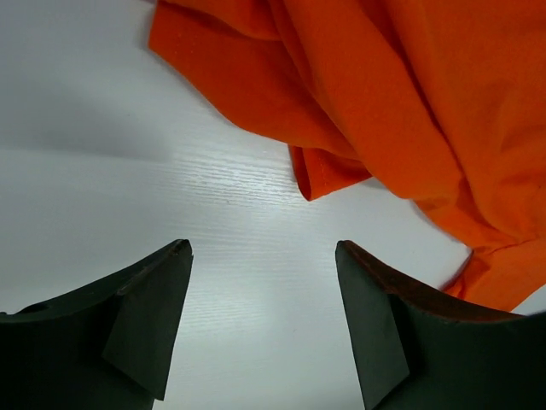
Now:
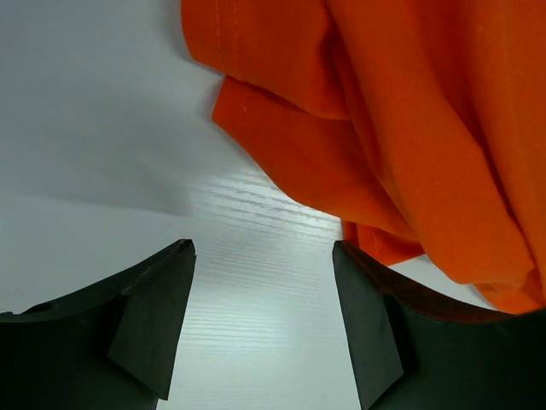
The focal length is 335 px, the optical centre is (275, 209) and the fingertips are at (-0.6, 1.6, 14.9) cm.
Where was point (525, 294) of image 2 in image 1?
[462, 208]
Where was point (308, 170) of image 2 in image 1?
[248, 95]
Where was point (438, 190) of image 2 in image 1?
[368, 103]
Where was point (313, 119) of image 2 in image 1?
[246, 42]
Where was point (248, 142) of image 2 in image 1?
[187, 67]
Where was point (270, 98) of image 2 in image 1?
[202, 23]
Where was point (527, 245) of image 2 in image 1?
[454, 155]
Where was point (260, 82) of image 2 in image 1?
[190, 4]
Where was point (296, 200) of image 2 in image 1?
[241, 127]
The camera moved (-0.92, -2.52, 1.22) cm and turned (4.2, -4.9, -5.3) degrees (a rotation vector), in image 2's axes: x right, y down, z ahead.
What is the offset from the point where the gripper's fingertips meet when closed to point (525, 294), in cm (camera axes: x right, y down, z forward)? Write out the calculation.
Same point in image 1: (462, 208)
Lens distortion: small
Without the rotation = (462, 208) rotated by (-4.2, 4.9, 5.3) degrees = (501, 253)
Parallax in y = 253 − 294 = -41 px
Pixels from centre = 253 − 209 = 44 px
Depth = (focal length × move down − pixels from centre × move ahead) / parallax = (335 × (-2.52) − 44 × 1.22) / (-41) = (-844.2 − 53.68) / (-41) = -897.88 / (-41) = 21.9 cm
Right of the camera ≈ 16.6 cm
Down from the camera ≈ 5.6 cm
From the fingertips = (right, down, depth) − fingertips = (16.6, 5.6, 21.9) − (-0.6, 1.6, 14.9) = (17.2, 4.0, 7.0) cm
Between the fingers? no
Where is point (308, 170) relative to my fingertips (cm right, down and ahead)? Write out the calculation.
Same point in image 1: (248, 95)
Lens distortion: small
Without the rotation = (248, 95) rotated by (-4.2, 4.9, 5.3) degrees = (286, 121)
Parallax in y = 121 − 170 = -49 px
Pixels from centre = 121 − 209 = -88 px
Depth = (focal length × move down − pixels from centre × move ahead) / parallax = (335 × (-2.52) − (-88) × 1.22) / (-49) = (-844.2 − (-107.36)) / (-49) = -736.84 / (-49) = 15.0 cm
Right of the camera = (x − centre x) × depth / focal length = (308 − 275) × 15.0 / 335 = 1.5 cm
Down from the camera = (y − centre y) × depth / focal length = (170 − 209) × 15.0 / 335 = -1.7 cm
From the fingertips = (right, down, depth) − fingertips = (1.5, -1.7, 15.0) − (-0.6, 1.6, 14.9) = (2.1, -3.3, 0.1) cm
Between the fingers? no
